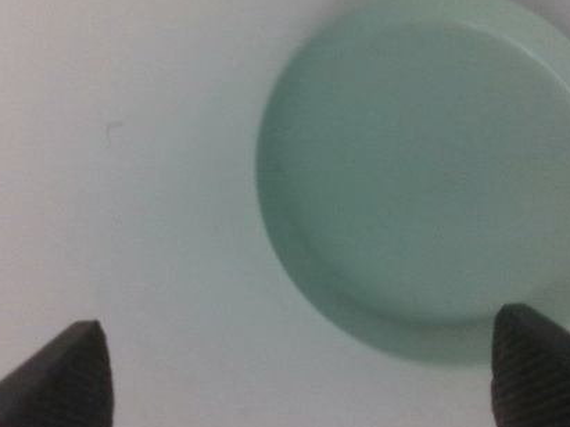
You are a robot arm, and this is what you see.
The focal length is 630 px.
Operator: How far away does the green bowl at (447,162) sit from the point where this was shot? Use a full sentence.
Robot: In this image, the depth of the green bowl is roughly 32.7 centimeters.
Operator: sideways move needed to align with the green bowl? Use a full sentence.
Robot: Centering the tool tip on the green bowl calls for a sideways translation of 7.9 centimeters right.
